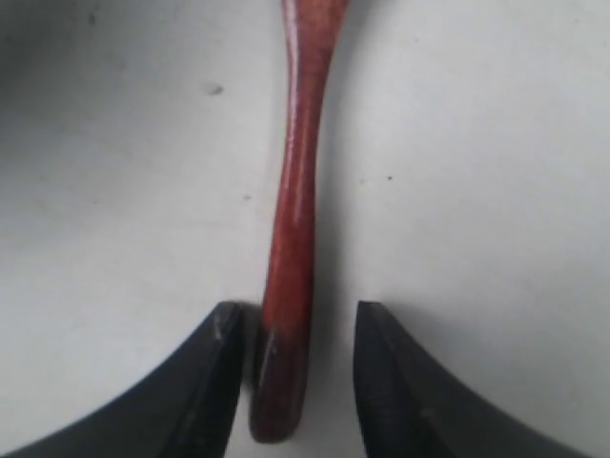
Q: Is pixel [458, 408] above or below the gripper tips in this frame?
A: below
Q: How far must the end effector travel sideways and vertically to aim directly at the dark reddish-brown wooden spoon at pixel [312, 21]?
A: 0.2 centimeters to the right, then 7.4 centimeters up
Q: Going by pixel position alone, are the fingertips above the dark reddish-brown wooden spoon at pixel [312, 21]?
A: no
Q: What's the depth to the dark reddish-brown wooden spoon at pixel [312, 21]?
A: roughly 10.1 centimeters
